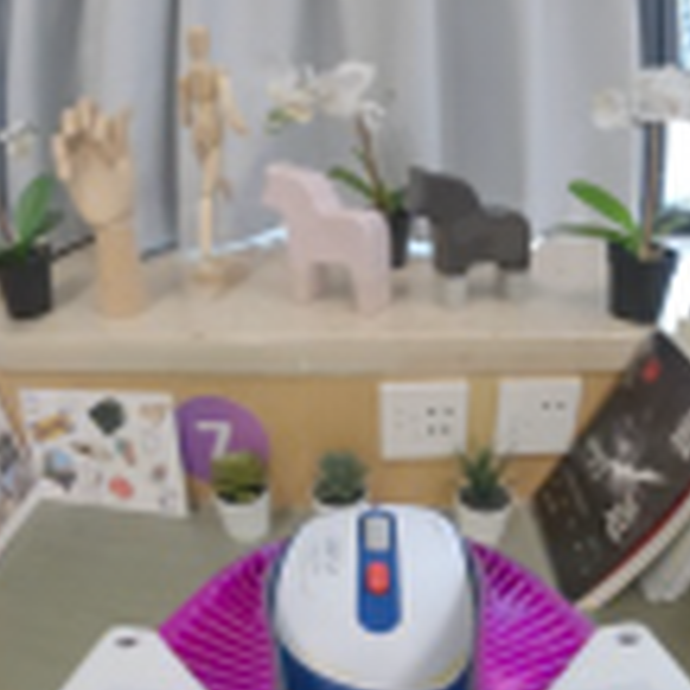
What's the depth to the spot at (99, 539)?
0.563 metres.
What's the depth to the spot at (501, 137)?
0.813 metres.
What's the depth to the spot at (54, 367)?
0.572 metres.
